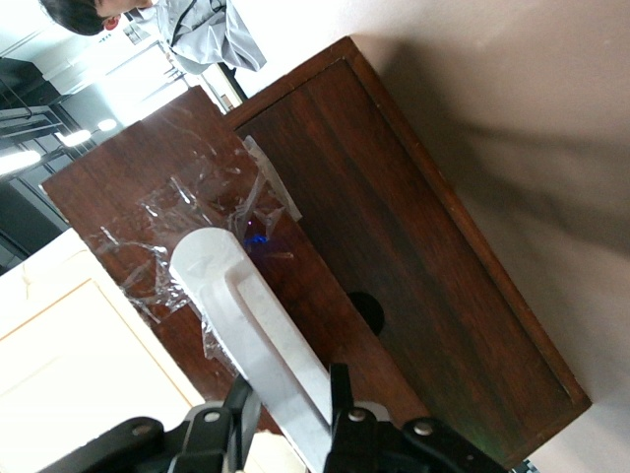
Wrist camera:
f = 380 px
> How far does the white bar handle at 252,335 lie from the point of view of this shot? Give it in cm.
13.9
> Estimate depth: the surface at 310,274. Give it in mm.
179
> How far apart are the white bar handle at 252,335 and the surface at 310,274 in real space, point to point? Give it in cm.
4.9
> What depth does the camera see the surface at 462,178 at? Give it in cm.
27.7
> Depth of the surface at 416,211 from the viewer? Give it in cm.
29.3
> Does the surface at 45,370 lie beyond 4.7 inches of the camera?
yes
